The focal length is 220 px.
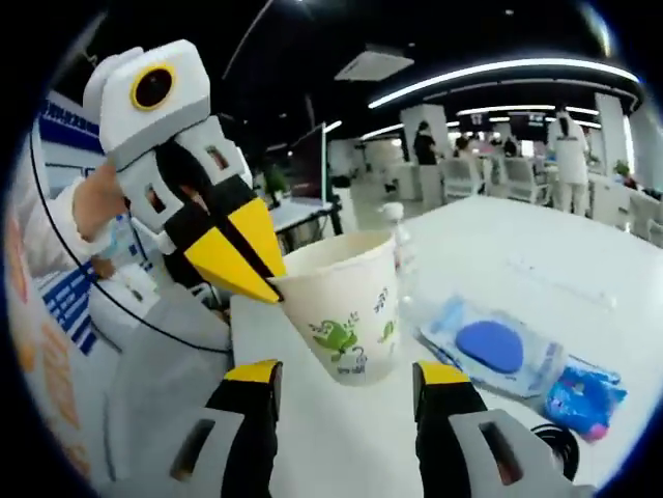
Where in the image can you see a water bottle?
[405, 252]

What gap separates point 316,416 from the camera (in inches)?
8.70

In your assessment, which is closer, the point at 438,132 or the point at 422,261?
the point at 422,261

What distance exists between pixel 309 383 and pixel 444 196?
3.396 meters

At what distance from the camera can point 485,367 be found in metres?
0.210

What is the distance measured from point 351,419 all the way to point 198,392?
235 mm

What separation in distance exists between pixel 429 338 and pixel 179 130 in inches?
13.95

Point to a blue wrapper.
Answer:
[581,396]

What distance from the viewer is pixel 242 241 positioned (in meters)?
0.094

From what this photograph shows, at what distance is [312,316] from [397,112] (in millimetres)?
5843

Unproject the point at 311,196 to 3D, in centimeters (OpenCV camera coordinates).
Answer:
(-9.9, -19.7, 66.1)

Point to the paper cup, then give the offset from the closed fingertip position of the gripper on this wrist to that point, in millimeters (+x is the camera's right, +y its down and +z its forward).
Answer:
(347,308), offset (-9, -34, -36)

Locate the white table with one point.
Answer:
(539, 260)

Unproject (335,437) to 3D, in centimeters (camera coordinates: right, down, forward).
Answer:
(-0.9, 20.3, 19.0)

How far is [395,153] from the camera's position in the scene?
4.595 metres

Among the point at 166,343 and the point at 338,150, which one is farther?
the point at 338,150

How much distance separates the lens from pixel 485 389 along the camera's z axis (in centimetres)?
18.9

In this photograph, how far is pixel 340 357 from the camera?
10.5 centimetres

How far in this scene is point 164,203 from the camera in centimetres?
8.2

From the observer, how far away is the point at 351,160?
513.0 centimetres

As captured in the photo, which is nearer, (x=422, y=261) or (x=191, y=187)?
(x=191, y=187)
